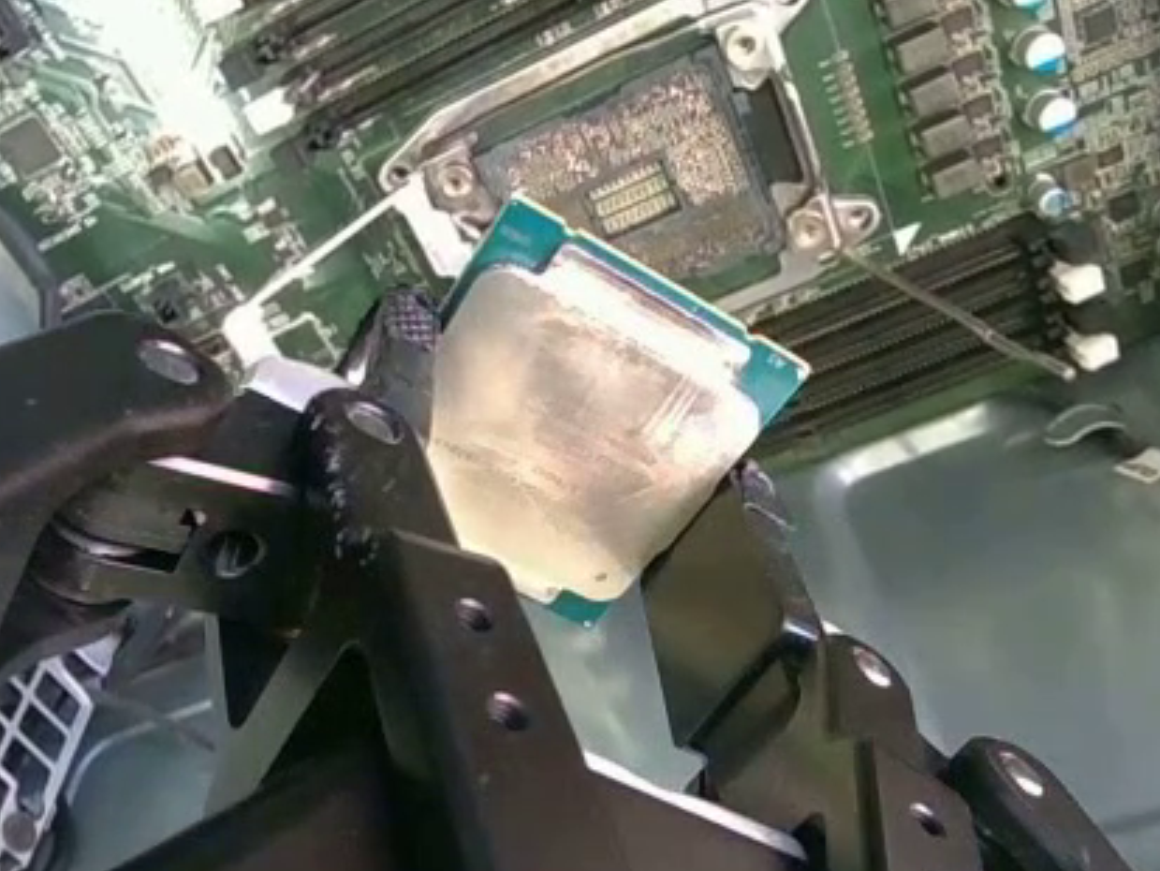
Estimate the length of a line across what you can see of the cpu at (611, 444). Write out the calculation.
True size ≈ 4.2 cm
Edge pixels: (437, 341), (708, 502)
Size in pixels = √((708 - 437)² + (502 - 341)²) = 315 px
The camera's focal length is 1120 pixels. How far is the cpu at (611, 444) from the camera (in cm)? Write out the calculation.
Distance = focal length × true size / size in pixels = 1120 × 4.2 / 315 = 14.9 cm
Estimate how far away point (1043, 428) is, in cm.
28.2
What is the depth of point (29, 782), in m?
0.30
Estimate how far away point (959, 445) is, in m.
0.29
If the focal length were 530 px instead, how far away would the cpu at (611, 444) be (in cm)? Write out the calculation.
Distance = focal length × true size / size in pixels = 530 × 4.2 / 315 = 7.1 cm
